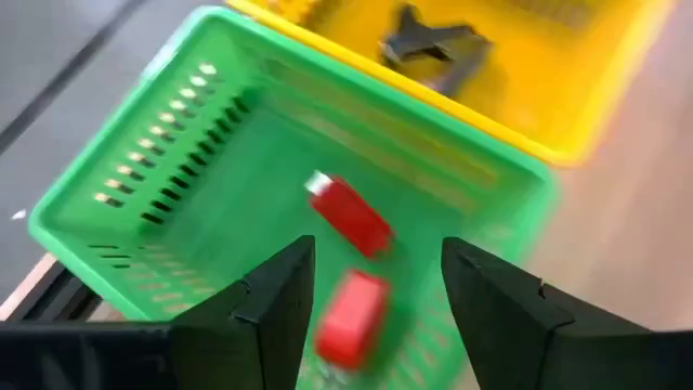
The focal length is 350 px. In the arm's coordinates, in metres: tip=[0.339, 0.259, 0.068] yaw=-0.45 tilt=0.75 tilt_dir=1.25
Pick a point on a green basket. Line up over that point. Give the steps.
Green basket: pixel (162, 172)
Spot straight below the gripper: (385, 280)
Error right in the image ≈ -0.100 m
Error up in the image ≈ 0.047 m
Image right, in the arm's axes = (cos(yaw), sin(yaw)) = (cos(-0.45), sin(-0.45)) = (0.900, -0.435)
Image up, in the arm's axes = (-sin(yaw), cos(yaw)) = (0.435, 0.900)
Move = error right · image right + error up · image up = -0.100 · (0.900, -0.435) + 0.047 · (0.435, 0.900) = (-0.070, 0.086) m
Target = tip + move = (0.339, 0.259) + (-0.070, 0.086) = (0.269, 0.345) m
Distance to move = √((-0.070)² + 0.086²) = 0.111 m
Lined up before the move (within 0.02 m)? 0.111 ≥ 0.02, so no
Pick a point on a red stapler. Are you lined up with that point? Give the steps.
Red stapler: pixel (349, 215)
Spot straight below the gripper: (385, 280)
Error right in the image ≈ -0.014 m
Error up in the image ≈ 0.026 m
Image right, in the arm's axes = (cos(yaw), sin(yaw)) = (cos(-0.45), sin(-0.45)) = (0.900, -0.435)
Image up, in the arm's axes = (-sin(yaw), cos(yaw)) = (0.435, 0.900)
Move = error right · image right + error up · image up = -0.014 · (0.900, -0.435) + 0.026 · (0.435, 0.900) = (-0.001, 0.029) m
Target = tip + move = (0.339, 0.259) + (-0.001, 0.029) = (0.338, 0.288) m
Distance to move = √((-0.001)² + 0.029²) = 0.029 m
Lined up (within 0.02 m)? 0.029 ≥ 0.02, so no
